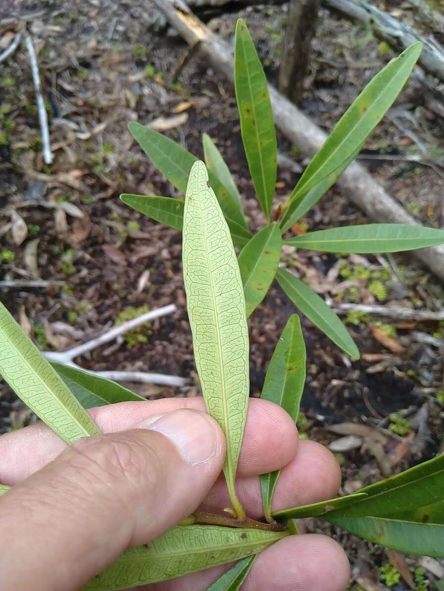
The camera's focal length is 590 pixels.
How broad is the narrow lanceolate leaf at (215, 316)? Measure in centimetres.
About 1.3 cm

Report the longest visible dimension of the narrow lanceolate leaf at (215, 316). Measure in centimetres.
About 8.2 cm

The narrow lanceolate leaf at (215, 316) is how far from the camera? Measure in centimetres.
About 13.6 cm

